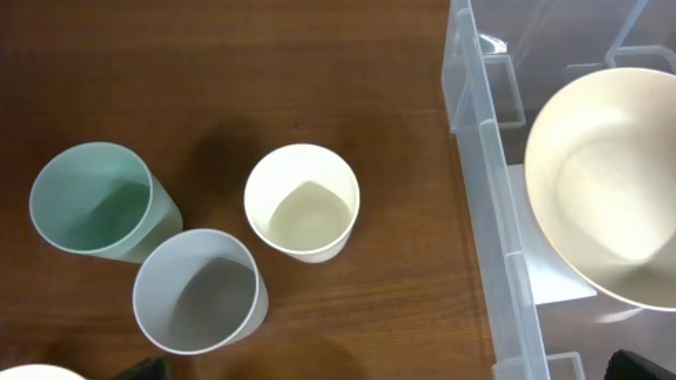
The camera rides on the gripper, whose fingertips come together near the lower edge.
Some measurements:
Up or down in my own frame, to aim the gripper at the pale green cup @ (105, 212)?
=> Down.
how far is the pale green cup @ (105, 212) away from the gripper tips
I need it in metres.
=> 0.344 m.
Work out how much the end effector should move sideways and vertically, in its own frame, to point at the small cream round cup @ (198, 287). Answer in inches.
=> 6.0 in left / 5.0 in down.
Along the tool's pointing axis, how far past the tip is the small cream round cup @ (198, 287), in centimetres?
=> 21.5 cm.
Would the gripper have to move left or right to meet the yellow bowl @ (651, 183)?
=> Right.
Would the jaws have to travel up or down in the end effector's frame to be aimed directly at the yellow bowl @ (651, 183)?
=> Down.
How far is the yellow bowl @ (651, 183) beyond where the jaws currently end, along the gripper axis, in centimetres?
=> 28.9 cm.
